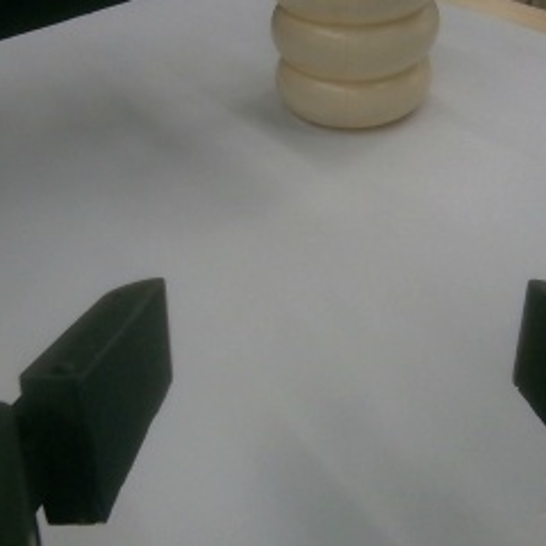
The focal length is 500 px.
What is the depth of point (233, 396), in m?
0.196
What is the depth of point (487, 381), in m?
0.194
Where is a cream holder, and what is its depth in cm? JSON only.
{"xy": [353, 44], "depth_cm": 26.8}
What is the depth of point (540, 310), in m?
0.093
